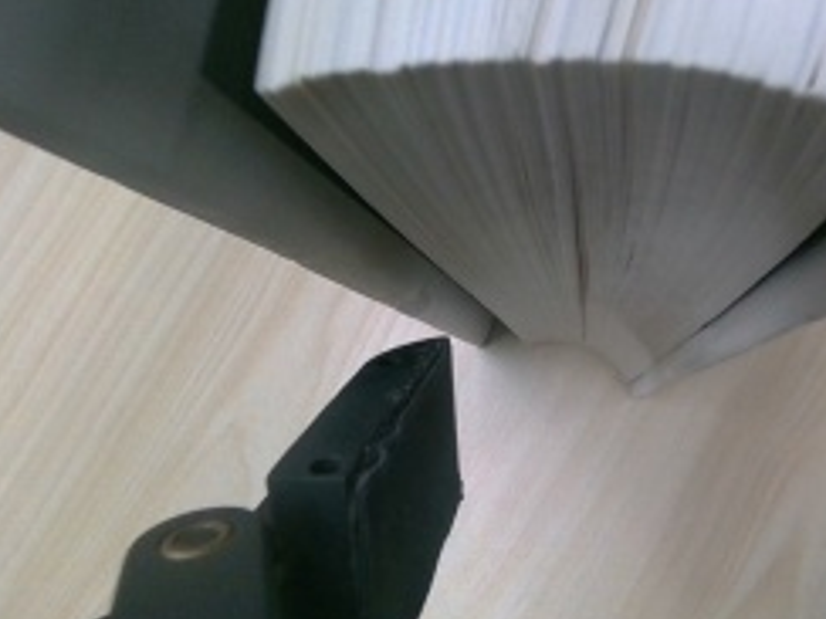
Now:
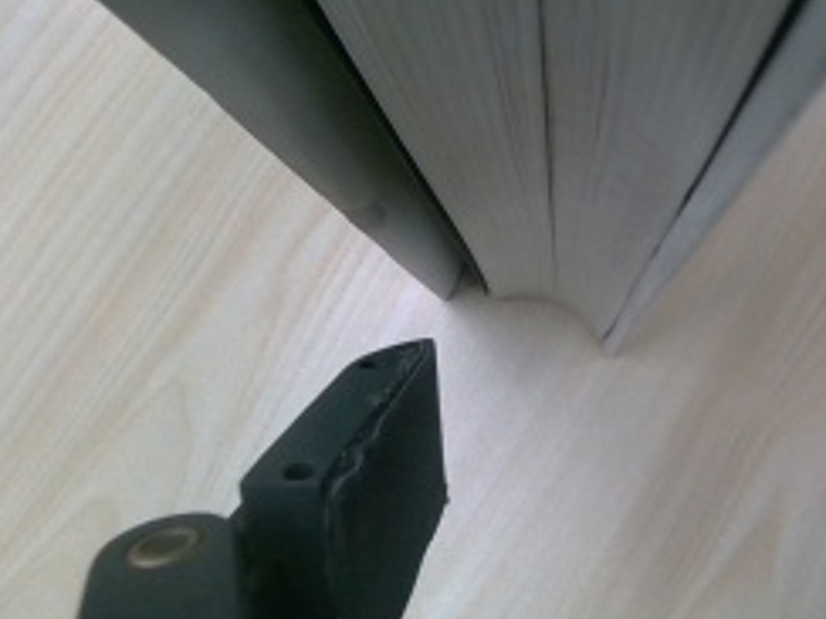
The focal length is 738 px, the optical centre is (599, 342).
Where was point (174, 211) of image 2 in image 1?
[225, 268]
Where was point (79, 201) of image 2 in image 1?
[138, 260]
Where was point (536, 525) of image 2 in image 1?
[571, 558]
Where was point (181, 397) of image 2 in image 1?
[238, 443]
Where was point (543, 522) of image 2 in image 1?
[578, 555]
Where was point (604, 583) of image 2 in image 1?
[636, 611]
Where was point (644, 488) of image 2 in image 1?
[672, 522]
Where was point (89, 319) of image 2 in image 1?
[152, 371]
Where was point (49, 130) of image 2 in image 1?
[108, 194]
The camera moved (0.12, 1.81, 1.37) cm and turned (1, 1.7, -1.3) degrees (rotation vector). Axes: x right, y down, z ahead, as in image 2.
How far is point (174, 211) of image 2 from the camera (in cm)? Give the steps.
Match in image 1: (225, 268)
Lens distortion: small
With the camera's turn undone = (225, 268) rotated by (-1, -1.7, 1.3) degrees = (199, 271)
Parallax in y = 271 - 211 = 60 px
Pixels from centre = 271 - 342 = -71 px
Depth = (focal length * move down - pixels from centre * move ahead) / parallax = (738 * 1.81 - (-71) * 1.37) / 60 = (1335.78 - (-97.27)) / 60 = 1433.05 / 60 = 23.9 cm
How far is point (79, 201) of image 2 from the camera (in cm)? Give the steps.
Match in image 1: (138, 260)
Lens distortion: small
With the camera's turn undone = (138, 260) rotated by (-1, -1.7, 1.3) degrees = (110, 261)
Parallax in y = 261 - 201 = 60 px
Pixels from centre = 261 - 342 = -81 px
Depth = (focal length * move down - pixels from centre * move ahead) / parallax = (738 * 1.81 - (-81) * 1.37) / 60 = (1335.78 - (-110.97)) / 60 = 1446.75 / 60 = 24.1 cm
